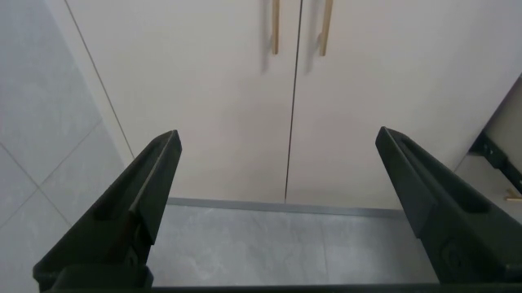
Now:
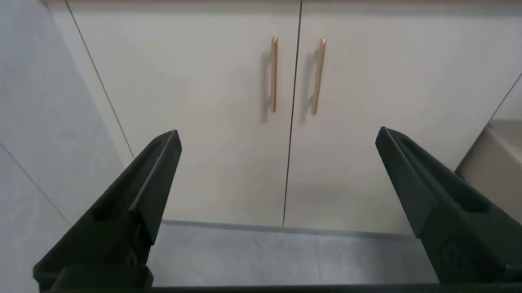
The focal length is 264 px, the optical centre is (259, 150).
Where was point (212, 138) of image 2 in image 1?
[205, 94]
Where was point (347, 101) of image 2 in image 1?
[360, 42]
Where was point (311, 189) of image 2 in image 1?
[316, 156]
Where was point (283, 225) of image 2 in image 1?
[285, 202]
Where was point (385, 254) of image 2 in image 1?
[396, 234]
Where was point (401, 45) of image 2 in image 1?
out of view
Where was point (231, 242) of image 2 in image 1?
[228, 222]
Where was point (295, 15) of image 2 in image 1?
out of view
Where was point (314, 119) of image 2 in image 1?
[321, 66]
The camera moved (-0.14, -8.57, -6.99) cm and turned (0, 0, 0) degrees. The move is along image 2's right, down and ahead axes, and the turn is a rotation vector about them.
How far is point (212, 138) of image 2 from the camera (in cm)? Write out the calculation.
In image 1: (205, 94)
Lens distortion: small
With the camera's turn undone = (205, 94) rotated by (0, 0, 0) degrees = (205, 94)
Parallax in y = 94 - 138 = -44 px
Pixels from centre = 94 - 150 = -56 px
Depth = (focal length * move down - pixels from centre * move ahead) / parallax = (264 * (-8.57) - (-56) * (-6.99)) / (-44) = (-2262.48 - 391.44) / (-44) = -2653.92 / (-44) = 60.3 cm
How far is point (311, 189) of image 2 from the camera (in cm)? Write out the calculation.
In image 1: (316, 156)
Lens distortion: small
With the camera's turn undone = (316, 156) rotated by (0, 0, 0) degrees = (316, 156)
Parallax in y = 156 - 189 = -33 px
Pixels from centre = 156 - 150 = 6 px
Depth = (focal length * move down - pixels from centre * move ahead) / parallax = (264 * (-8.57) - 6 * (-6.99)) / (-33) = (-2262.48 - (-41.94)) / (-33) = -2220.54 / (-33) = 67.3 cm
